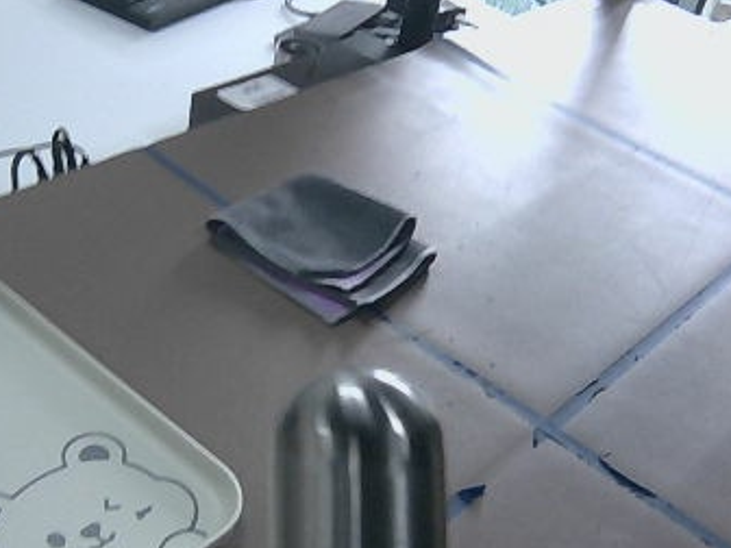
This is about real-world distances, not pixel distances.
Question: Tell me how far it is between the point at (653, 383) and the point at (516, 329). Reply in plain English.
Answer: My estimate is 9.8 centimeters.

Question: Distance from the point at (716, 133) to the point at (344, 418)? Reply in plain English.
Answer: Somewhere around 102.5 centimeters.

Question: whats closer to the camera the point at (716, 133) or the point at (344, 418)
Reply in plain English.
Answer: It's the point at (344, 418).

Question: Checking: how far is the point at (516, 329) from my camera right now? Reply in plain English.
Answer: The camera is 72.0 centimeters from the point at (516, 329).

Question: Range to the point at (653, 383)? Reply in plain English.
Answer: Roughly 69.7 centimeters from the viewpoint.

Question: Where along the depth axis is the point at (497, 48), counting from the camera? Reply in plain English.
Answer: I'd estimate 113.0 centimeters.

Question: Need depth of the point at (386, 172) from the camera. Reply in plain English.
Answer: Depth: 86.5 centimeters.

